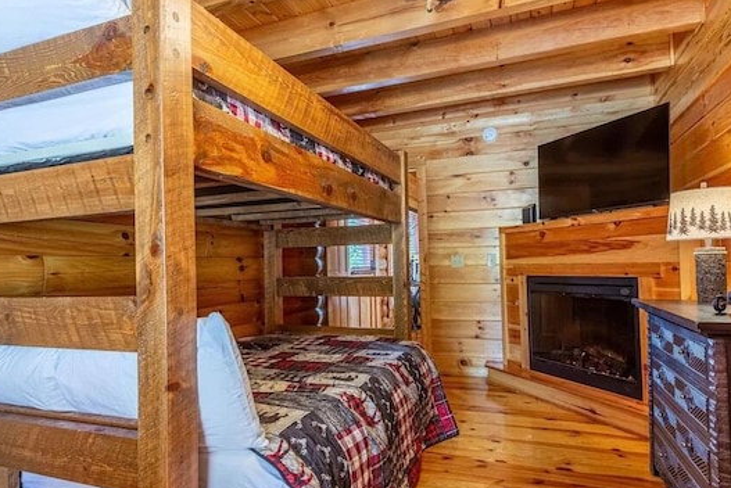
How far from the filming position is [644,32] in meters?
2.24

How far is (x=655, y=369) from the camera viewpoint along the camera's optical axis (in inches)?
69.3

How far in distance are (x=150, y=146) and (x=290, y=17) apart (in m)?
1.94

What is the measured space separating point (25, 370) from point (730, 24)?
9.92ft

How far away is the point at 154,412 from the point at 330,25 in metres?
2.19

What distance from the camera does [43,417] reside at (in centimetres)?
112

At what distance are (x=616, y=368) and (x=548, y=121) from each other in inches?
79.8

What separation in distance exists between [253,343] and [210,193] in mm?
1027

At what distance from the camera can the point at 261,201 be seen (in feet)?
7.83

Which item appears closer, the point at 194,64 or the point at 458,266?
the point at 194,64

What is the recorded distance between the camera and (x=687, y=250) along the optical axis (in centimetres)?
219

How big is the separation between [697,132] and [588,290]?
1093 mm

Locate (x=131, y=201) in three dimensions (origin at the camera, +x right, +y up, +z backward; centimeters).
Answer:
(-52, 9, -95)

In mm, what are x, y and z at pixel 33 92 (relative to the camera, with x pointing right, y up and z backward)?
(-820, 375, -1076)

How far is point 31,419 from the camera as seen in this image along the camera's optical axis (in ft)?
3.64

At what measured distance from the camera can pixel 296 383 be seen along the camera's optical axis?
167 centimetres

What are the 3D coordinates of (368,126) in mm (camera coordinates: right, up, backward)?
(34, 1146, -4124)

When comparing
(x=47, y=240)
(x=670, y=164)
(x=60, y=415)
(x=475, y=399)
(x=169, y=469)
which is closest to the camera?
(x=169, y=469)

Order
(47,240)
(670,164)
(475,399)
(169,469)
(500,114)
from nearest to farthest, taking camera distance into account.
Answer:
1. (169,469)
2. (47,240)
3. (670,164)
4. (475,399)
5. (500,114)

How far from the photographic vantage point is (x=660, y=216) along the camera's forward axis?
2.34m

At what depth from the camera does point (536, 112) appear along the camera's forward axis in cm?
350

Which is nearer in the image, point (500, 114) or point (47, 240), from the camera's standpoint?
point (47, 240)

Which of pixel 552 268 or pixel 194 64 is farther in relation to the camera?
pixel 552 268
